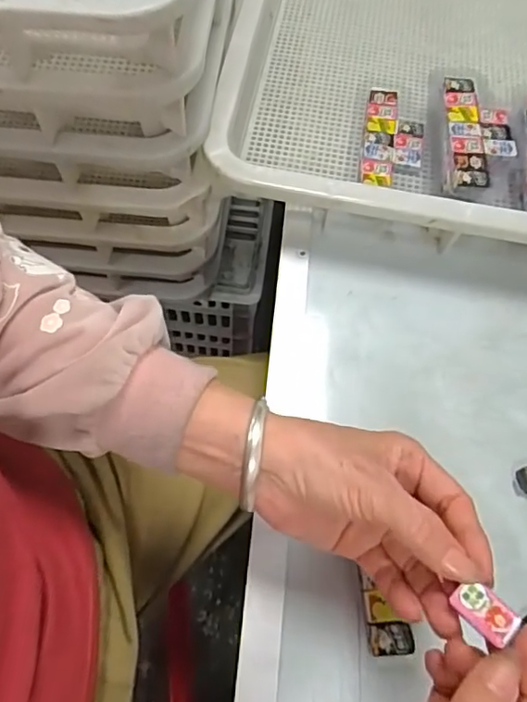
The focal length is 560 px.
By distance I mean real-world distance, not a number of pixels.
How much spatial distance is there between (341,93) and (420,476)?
368mm

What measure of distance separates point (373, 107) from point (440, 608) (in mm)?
401

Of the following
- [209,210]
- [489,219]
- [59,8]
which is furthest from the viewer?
[209,210]

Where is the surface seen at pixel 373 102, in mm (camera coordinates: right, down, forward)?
(103, -238, 494)

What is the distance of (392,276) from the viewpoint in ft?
1.55

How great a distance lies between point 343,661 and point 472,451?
16.2 cm

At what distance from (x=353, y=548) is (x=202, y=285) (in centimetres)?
37.9

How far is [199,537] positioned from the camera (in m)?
0.51

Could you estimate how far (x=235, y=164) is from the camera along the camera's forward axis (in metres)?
0.42

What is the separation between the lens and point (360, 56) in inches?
20.77

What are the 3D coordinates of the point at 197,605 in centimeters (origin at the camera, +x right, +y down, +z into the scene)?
(-10.6, 38.2, 96.3)

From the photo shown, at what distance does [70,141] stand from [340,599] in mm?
367

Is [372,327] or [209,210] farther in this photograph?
[209,210]

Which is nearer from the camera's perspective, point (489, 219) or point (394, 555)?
point (394, 555)

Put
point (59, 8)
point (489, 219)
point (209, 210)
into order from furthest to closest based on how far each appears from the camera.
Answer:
1. point (209, 210)
2. point (489, 219)
3. point (59, 8)

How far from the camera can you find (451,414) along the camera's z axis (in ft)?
1.42

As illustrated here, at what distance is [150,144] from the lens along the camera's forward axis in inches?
15.89

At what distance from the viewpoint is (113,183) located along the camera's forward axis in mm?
464

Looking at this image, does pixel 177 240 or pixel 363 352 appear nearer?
pixel 363 352

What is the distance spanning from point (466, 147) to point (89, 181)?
323 millimetres

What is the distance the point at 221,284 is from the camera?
0.71 m

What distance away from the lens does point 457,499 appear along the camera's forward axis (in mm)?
307

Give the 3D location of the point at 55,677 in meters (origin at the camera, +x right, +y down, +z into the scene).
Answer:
(-0.115, 0.173, 0.341)
